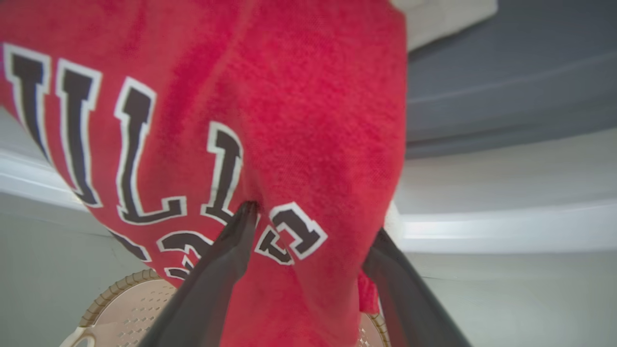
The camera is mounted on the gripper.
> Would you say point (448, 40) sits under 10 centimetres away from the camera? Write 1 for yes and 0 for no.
1
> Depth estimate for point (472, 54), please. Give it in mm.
Around 71 millimetres.
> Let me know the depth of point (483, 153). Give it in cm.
9.9 centimetres, roughly.
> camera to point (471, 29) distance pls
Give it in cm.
The depth is 6.5 centimetres.
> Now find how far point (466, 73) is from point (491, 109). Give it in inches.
I'd say 0.8 inches.
